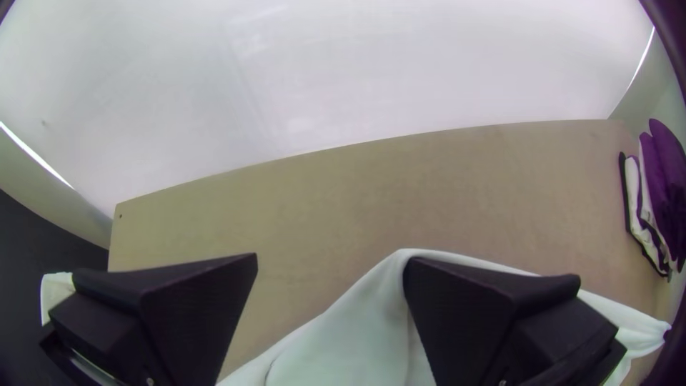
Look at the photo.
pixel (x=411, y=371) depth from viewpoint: 15.2 cm
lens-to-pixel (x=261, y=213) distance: 26.7 cm
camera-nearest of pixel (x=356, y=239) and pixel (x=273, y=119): Pixel (x=356, y=239)
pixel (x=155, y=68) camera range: 26.8 cm
